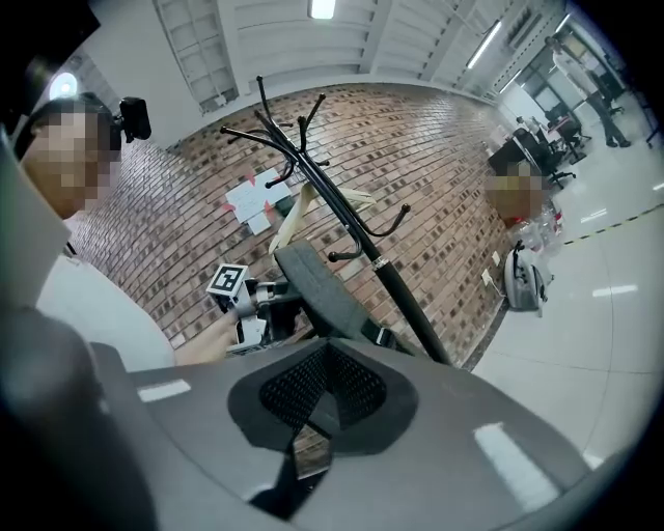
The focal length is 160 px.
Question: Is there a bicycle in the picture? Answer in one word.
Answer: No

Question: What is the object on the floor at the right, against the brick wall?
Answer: It is a grey and white backpack.

Question: Report the point-to-point distance between the spot at (x=268, y=185) and the rack @ (x=357, y=232).
Answer: Approx. 32.3cm.

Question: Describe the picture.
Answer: A fisheye view of an indoor space shows a black coat rack in front of a brick wall, a person with a blurred face at the left, and an office area with chairs and another person at the upper right.

Question: Would you say the rack @ (x=357, y=232) sits under 30cm away from the camera? Yes or no?
Answer: No.

